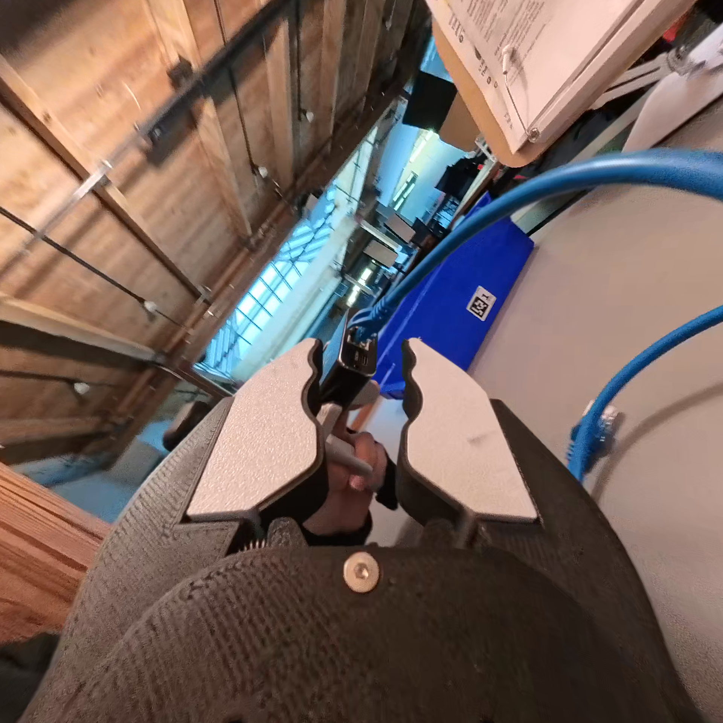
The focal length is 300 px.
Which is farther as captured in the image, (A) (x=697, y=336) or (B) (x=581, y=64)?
(B) (x=581, y=64)

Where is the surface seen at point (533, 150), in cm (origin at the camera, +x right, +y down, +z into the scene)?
(19.9, -24.5, 35.1)

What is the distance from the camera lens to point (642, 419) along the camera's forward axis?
6.23 inches

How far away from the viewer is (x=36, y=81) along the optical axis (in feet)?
6.411

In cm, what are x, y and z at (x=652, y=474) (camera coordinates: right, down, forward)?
(13.4, 5.2, 14.0)

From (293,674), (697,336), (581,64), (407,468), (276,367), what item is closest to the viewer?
(293,674)

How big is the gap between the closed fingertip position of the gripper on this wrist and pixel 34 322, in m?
3.717

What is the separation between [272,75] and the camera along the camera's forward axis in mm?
3636

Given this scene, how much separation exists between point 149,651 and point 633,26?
1.331ft

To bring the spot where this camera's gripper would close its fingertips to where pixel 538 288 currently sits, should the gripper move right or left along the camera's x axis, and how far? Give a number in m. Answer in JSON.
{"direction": "right", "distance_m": 0.204}

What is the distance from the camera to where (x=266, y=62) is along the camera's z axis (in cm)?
353.1

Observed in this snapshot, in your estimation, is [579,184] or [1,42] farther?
[1,42]

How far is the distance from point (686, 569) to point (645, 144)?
40.8 centimetres

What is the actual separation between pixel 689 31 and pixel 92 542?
10.818 ft

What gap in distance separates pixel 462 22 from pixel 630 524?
507 millimetres

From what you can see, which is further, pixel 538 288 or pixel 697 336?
pixel 538 288

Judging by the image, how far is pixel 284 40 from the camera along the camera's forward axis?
3.207 m

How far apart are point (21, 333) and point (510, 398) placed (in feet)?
13.780

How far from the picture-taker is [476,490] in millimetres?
67

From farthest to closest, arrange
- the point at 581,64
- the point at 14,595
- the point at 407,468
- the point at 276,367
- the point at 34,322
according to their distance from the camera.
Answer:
the point at 34,322
the point at 14,595
the point at 581,64
the point at 276,367
the point at 407,468

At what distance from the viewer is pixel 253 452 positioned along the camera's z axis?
0.075 metres

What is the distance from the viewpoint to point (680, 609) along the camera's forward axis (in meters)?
0.108

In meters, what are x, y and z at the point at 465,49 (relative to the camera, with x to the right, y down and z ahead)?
(0.124, -0.372, 0.361)

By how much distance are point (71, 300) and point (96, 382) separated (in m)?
1.564

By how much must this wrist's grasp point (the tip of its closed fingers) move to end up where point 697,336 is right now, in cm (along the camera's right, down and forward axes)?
(17.4, -0.5, 1.3)

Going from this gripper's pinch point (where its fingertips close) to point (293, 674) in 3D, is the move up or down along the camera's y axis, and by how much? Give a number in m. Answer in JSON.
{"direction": "down", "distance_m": 0.049}

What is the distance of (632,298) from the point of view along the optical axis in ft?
0.703
